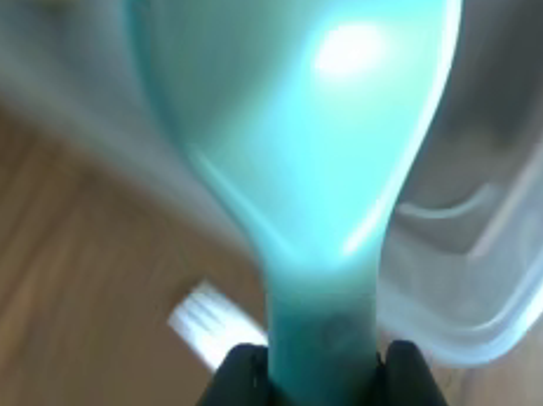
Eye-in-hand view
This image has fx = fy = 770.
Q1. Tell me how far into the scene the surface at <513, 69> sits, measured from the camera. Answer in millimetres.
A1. 304 millimetres.

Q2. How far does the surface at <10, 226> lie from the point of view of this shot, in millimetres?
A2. 364 millimetres.

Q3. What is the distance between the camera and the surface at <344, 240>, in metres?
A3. 0.091 metres.

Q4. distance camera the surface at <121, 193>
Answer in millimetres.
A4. 350 millimetres.

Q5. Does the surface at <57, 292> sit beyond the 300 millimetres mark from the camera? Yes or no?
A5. Yes.

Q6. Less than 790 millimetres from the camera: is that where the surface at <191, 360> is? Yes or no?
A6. Yes.

